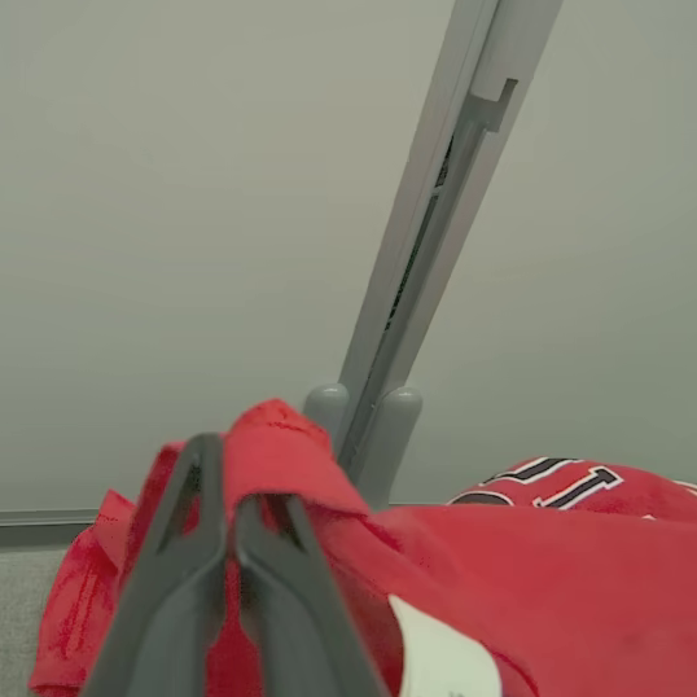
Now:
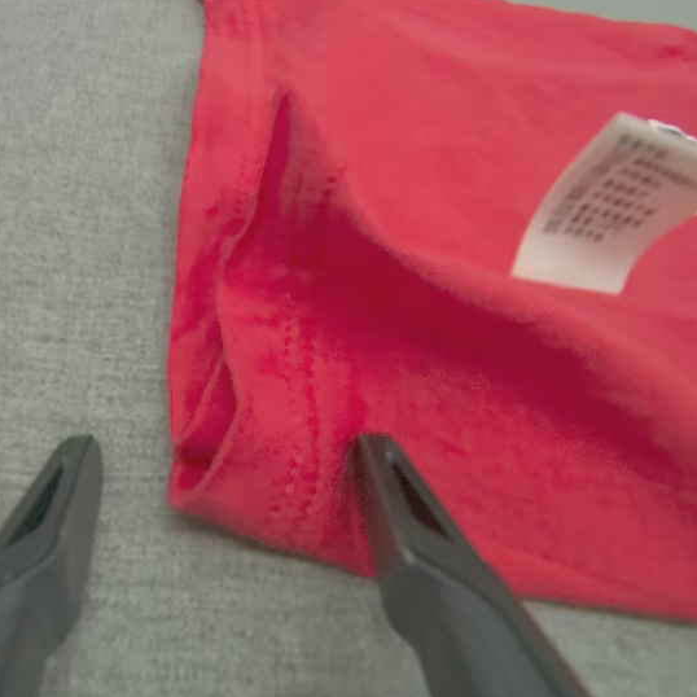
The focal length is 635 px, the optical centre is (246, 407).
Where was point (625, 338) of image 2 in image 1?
moved
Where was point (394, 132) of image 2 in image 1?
out of view
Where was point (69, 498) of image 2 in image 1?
moved
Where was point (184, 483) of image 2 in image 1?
moved
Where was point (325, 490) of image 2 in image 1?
moved
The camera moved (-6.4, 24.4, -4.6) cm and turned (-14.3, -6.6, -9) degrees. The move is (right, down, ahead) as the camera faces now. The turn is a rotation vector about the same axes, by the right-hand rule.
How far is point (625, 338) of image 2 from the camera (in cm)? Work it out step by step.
Same point in image 1: it moved, so can't triangulate
Depth by eye ≈ 10.1 cm
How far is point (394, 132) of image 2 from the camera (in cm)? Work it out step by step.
Same point in image 1: out of view, so can't triangulate
Depth by eye ≈ 16.5 cm
